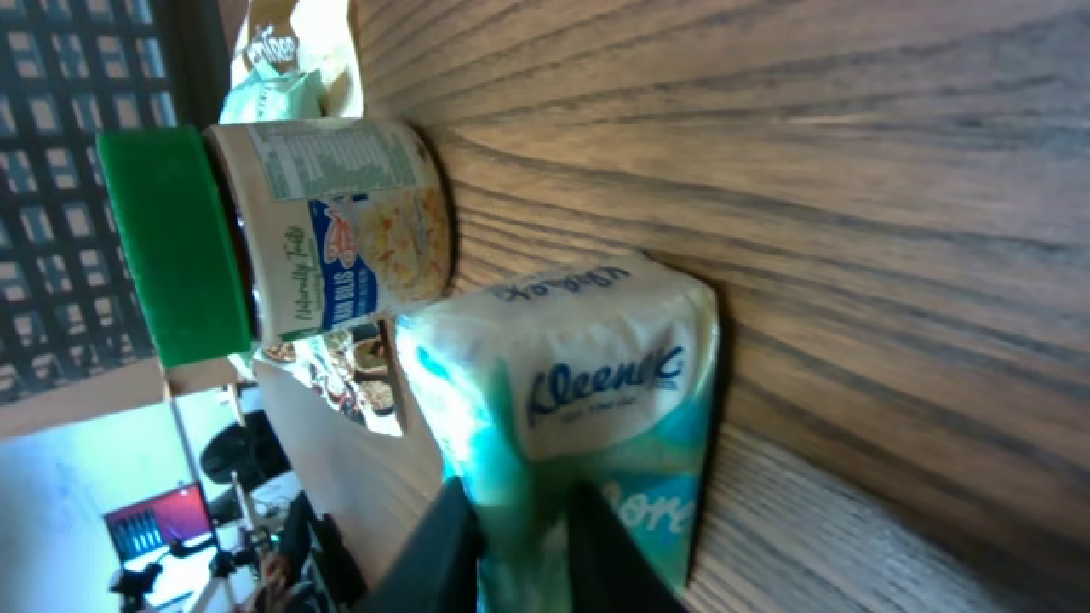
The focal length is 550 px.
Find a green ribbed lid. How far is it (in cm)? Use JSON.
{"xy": [160, 184], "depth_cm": 13.1}
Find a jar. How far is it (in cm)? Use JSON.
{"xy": [281, 213], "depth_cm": 14.3}
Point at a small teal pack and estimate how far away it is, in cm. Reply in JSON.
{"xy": [557, 363], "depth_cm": 7.7}
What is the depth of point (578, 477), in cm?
8.7
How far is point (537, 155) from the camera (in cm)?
13.1
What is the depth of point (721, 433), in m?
0.104
